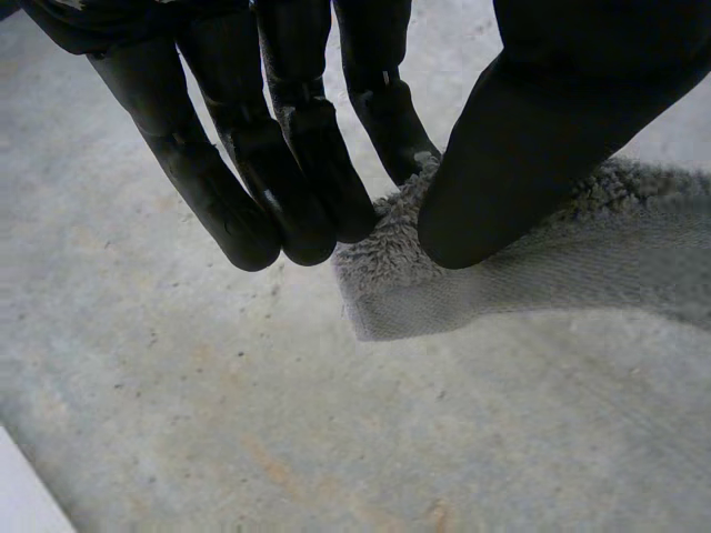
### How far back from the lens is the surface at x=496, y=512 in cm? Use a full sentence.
The estimated depth of the surface at x=496, y=512 from the camera is 47.7 cm.

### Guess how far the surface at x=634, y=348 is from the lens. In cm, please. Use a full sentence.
The depth of the surface at x=634, y=348 is 53.1 cm.

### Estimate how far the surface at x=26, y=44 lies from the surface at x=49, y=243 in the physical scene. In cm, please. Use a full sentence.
The vector from the surface at x=49, y=243 to the surface at x=26, y=44 has a length of 52.1 cm.

